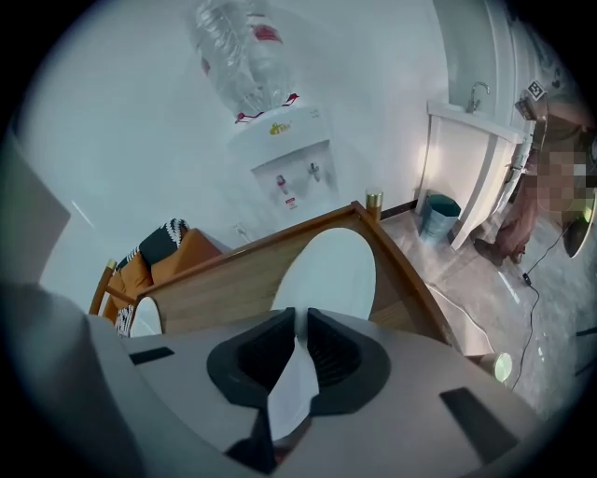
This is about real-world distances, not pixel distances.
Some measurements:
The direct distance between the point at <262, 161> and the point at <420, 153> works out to 102.2 centimeters.
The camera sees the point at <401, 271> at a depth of 13.3 centimeters.
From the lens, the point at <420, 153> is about 67.6 centimeters away.
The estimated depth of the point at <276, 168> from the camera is 38.3 centimeters.
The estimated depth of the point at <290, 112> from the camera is 28.3 centimeters.
